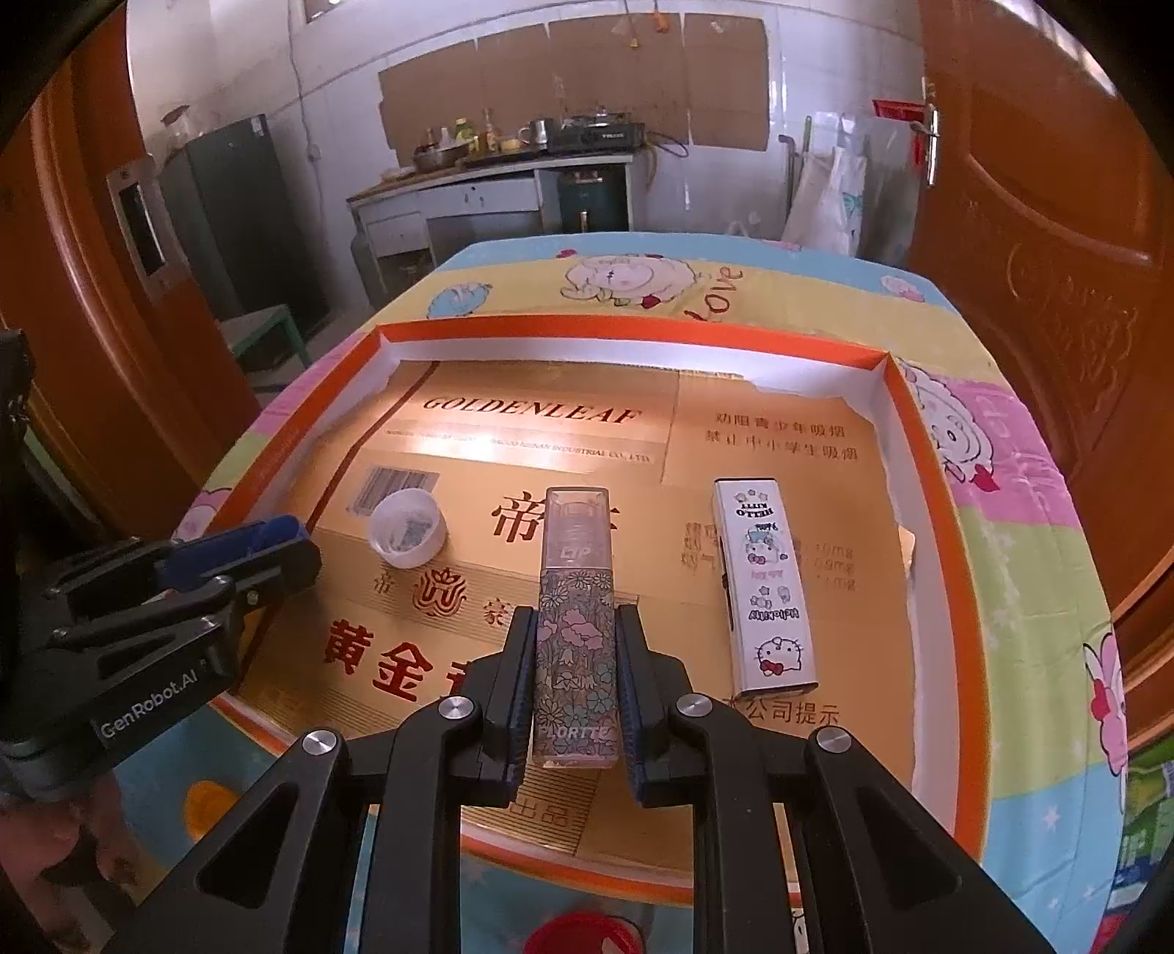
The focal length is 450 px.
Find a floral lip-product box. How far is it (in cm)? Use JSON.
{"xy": [577, 720], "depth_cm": 9.2}
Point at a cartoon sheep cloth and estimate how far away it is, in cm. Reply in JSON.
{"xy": [621, 279], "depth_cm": 32.5}
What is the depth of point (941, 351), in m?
0.24
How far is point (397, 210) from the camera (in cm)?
145.9
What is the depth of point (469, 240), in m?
1.71
